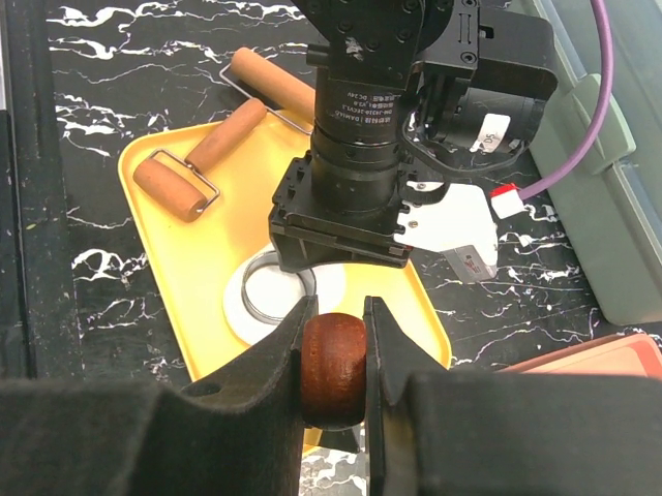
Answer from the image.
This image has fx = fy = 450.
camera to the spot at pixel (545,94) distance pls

About 0.219m

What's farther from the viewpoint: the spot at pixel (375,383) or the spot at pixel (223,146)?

The spot at pixel (223,146)

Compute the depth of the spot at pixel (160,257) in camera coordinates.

About 0.389m

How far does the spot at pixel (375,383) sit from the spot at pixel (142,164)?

About 0.363m

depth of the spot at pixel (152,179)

About 0.386m

